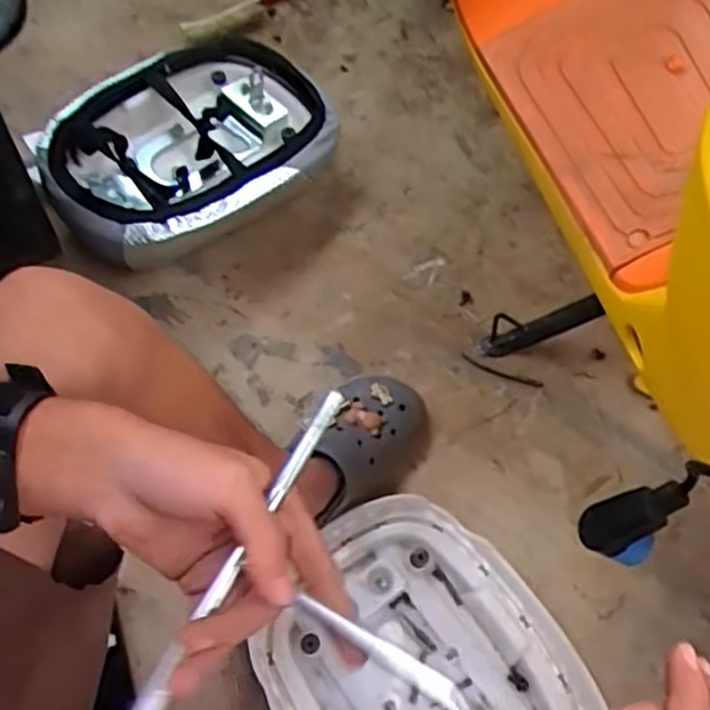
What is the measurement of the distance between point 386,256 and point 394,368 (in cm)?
14.9

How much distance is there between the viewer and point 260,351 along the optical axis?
0.874 m

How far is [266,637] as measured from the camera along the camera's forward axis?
2.388 ft

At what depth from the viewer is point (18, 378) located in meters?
0.384

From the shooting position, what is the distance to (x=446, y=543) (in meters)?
0.784

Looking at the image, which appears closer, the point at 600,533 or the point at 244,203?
the point at 600,533

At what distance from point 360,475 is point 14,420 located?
44.2 centimetres

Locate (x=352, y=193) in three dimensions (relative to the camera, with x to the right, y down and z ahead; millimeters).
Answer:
(-4, -203, 942)

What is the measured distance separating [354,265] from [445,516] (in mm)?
323

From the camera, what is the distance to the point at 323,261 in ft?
2.984

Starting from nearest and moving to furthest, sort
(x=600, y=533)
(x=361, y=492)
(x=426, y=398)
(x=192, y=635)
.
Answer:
1. (x=192, y=635)
2. (x=600, y=533)
3. (x=361, y=492)
4. (x=426, y=398)

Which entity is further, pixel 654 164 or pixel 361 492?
pixel 361 492

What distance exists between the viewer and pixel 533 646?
74.3cm

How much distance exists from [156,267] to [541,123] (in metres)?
0.451

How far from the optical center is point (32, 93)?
3.136 feet

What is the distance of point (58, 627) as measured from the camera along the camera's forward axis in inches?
18.32

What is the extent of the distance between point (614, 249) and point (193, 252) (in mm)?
462

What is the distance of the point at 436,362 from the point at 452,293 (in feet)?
0.299

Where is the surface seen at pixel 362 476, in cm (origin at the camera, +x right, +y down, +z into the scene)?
(0.8, 12.4, 76.5)

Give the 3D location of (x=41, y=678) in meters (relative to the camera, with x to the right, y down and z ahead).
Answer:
(-0.193, 0.199, 0.462)

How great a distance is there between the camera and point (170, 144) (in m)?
0.873

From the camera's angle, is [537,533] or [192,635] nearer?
[192,635]

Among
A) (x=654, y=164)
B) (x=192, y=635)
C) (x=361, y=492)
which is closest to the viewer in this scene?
(x=192, y=635)
